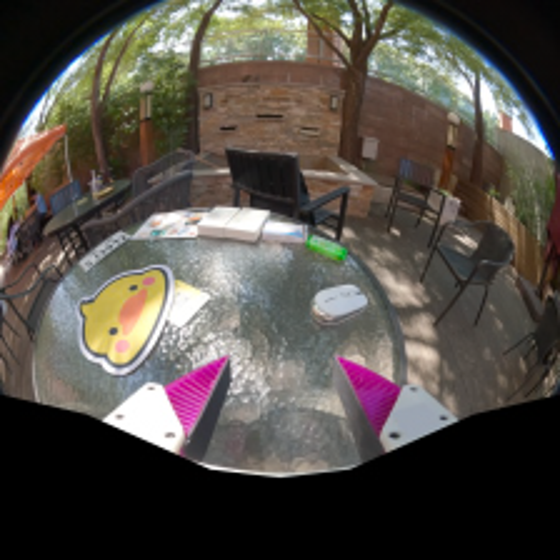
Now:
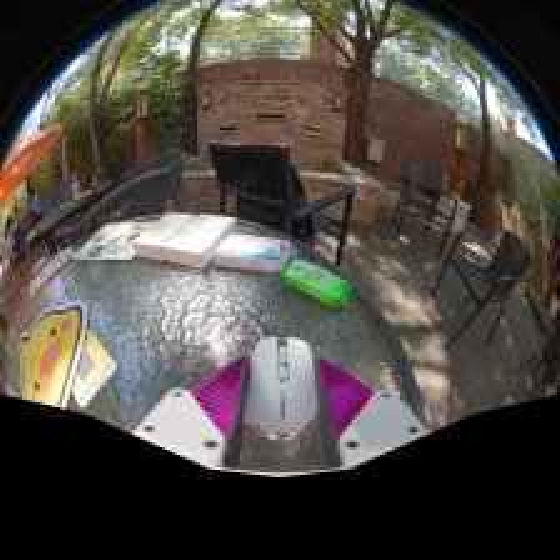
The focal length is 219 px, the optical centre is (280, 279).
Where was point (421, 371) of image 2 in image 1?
[411, 343]
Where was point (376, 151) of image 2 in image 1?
[370, 149]
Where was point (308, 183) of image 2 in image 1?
[307, 181]
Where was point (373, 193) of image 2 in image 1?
[367, 190]
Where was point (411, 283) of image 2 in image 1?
[401, 270]
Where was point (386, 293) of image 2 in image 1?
[378, 278]
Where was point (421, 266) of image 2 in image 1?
[411, 255]
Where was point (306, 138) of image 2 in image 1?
[303, 138]
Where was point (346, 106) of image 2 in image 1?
[341, 106]
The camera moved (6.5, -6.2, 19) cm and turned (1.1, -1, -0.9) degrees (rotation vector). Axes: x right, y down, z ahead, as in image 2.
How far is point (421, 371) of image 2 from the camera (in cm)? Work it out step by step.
Match in image 1: (411, 343)
Lens distortion: too large to triangulate
Depth by eye ≈ 91.8 cm
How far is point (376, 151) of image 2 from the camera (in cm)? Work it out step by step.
Match in image 1: (370, 149)
Lens distortion: too large to triangulate
Depth by eye ≈ 327.5 cm
